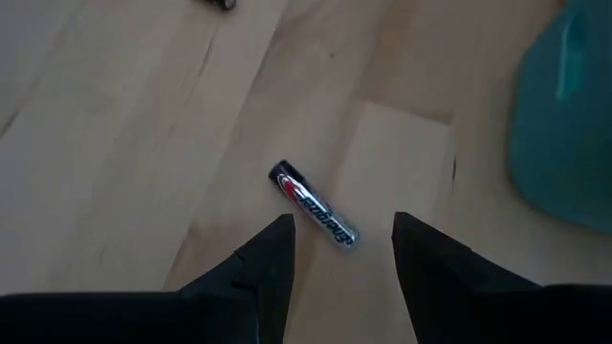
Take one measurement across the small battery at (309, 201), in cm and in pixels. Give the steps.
True size ~ 4.4 cm
Edge pixels: (274, 166), (353, 245)
Apparent size = sqrt((353 - 274)**2 + (245 - 166)**2) = 112 px
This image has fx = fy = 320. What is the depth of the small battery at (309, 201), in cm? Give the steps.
Distance = focal length * true size / apparent size = 320 * 4.4 / 112 = 12.6 cm
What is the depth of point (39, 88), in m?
0.14
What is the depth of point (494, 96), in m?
0.15
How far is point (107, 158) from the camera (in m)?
0.13
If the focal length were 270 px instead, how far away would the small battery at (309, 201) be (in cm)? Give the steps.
Distance = focal length * true size / apparent size = 270 * 4.4 / 112 = 10.6 cm
